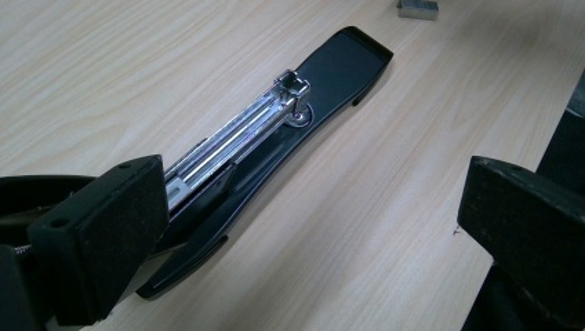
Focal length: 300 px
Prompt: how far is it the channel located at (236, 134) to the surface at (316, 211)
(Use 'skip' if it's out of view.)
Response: 7.0 cm

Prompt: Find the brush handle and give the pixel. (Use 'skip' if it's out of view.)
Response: skip

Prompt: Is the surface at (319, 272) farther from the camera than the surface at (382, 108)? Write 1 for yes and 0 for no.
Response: 0

